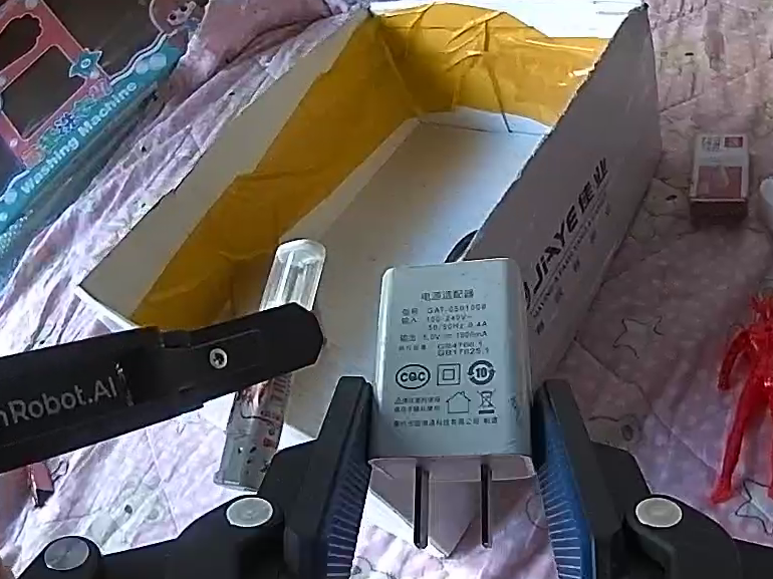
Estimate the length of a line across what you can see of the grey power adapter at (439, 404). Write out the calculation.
True size ≈ 2.9 cm
Edges: (376, 407), (529, 400)
Apparent size = √((529 - 376)² + (407 - 400)²) = 153 px
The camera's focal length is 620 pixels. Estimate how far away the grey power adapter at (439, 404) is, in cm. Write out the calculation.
Depth = focal length × true size / apparent size = 620 × 2.9 / 153 = 11.8 cm
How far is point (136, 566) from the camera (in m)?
0.07
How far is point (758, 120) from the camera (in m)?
0.41
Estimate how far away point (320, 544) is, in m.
0.07
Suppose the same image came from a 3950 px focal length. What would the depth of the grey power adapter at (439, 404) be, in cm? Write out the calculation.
Depth = focal length × true size / apparent size = 3950 × 2.9 / 153 = 74.9 cm
